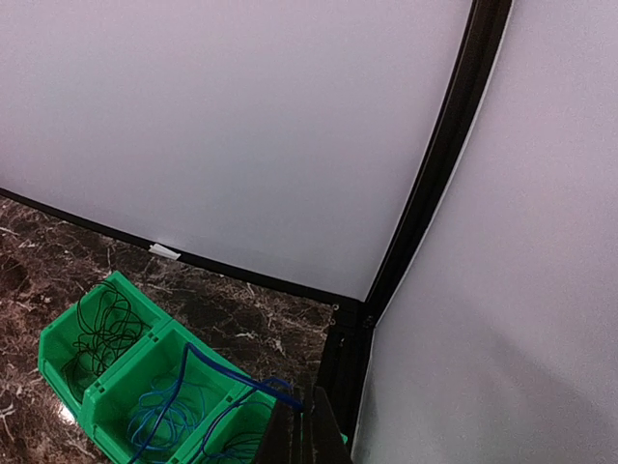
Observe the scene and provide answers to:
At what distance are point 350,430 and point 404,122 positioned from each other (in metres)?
0.407

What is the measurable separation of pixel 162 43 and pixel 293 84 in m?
0.177

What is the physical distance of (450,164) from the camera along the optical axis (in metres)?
0.325

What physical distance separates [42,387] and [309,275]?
0.452 m

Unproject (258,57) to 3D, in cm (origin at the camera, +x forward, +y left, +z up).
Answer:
(33.4, 4.6, 19.6)

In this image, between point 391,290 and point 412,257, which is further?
point 391,290

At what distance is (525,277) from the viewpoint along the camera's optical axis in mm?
148

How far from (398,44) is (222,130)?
0.238 meters

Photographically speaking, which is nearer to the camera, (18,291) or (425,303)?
(425,303)

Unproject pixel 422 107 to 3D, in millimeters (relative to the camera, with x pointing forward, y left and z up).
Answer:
(325, -133, 135)

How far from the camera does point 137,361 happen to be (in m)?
0.320

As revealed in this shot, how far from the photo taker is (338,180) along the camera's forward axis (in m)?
0.411

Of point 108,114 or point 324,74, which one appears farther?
point 108,114

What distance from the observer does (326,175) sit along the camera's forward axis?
0.410m

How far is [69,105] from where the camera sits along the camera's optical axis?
1.410ft

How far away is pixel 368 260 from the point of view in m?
0.484

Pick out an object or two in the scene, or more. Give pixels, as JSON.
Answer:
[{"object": "blue strand", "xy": [255, 384]}]

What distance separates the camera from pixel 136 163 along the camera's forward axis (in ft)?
1.558
